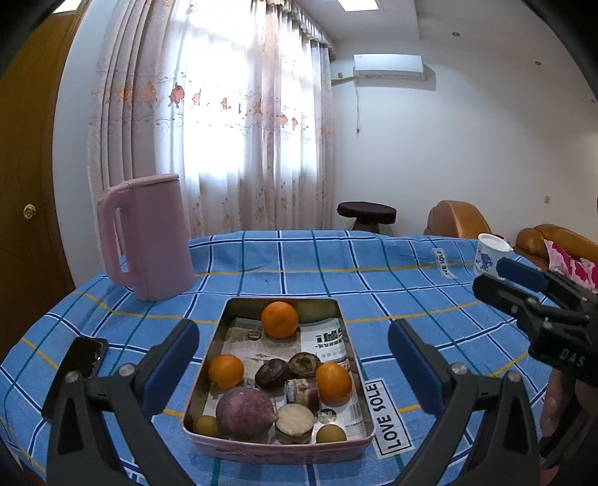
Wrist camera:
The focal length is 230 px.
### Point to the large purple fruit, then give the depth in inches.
(x=245, y=412), 5.5 in

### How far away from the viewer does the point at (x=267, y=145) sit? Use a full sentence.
The point at (x=267, y=145) sits 57.9 in from the camera.

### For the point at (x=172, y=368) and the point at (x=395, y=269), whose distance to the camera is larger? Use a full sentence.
When the point at (x=172, y=368) and the point at (x=395, y=269) are compared by camera distance, the farther is the point at (x=395, y=269).

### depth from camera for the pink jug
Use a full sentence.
The depth of the pink jug is 12.7 in.

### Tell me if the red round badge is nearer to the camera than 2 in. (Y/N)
This image doesn't seem to have a red round badge in it.

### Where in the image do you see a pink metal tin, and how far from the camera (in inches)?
(x=278, y=451), 4.7 in

